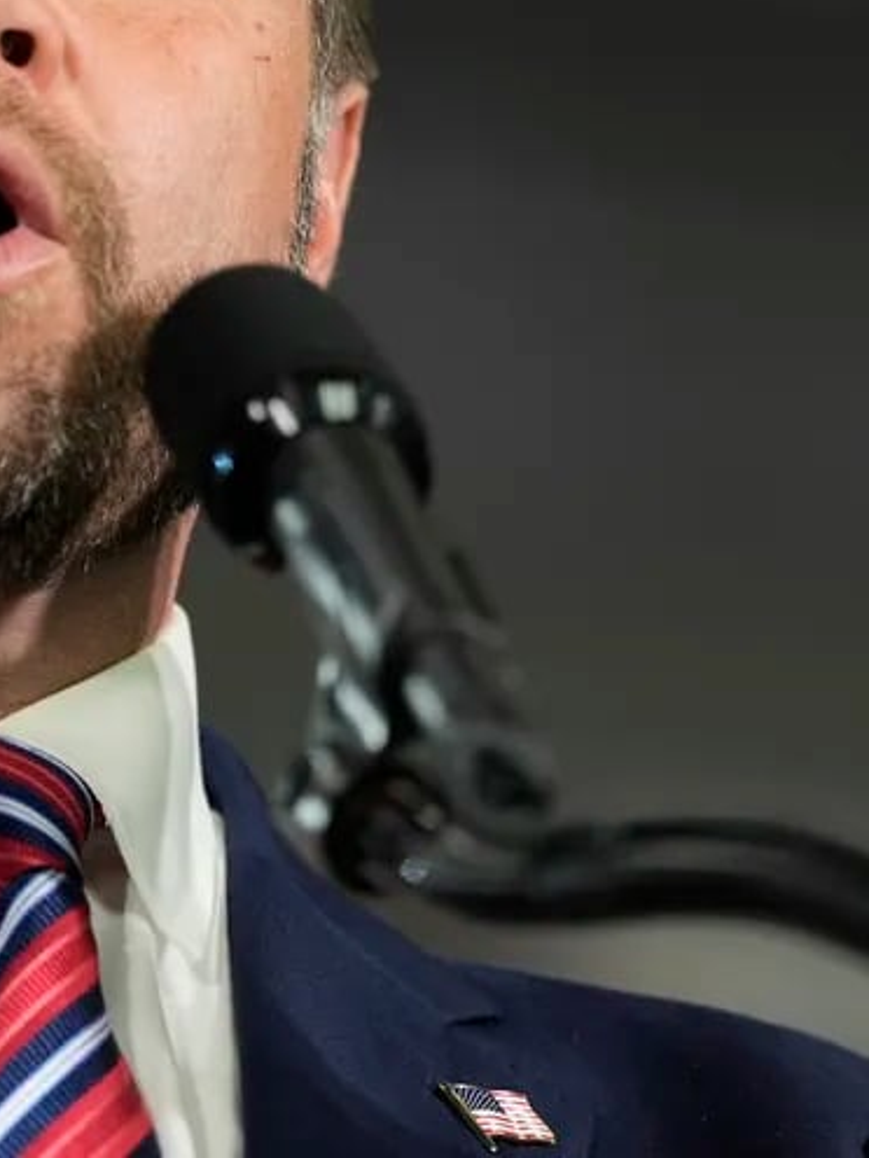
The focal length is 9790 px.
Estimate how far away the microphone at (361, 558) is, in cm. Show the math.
Opposite edges: (231, 267), (436, 865)
True size across the line of sight ~ 10.0 cm
Apparent size = sqrt((436 - 231)**2 + (865 - 267)**2) = 632 px
Depth = focal length * true size / apparent size = 9790 * 10.0 / 632 = 154.9 cm
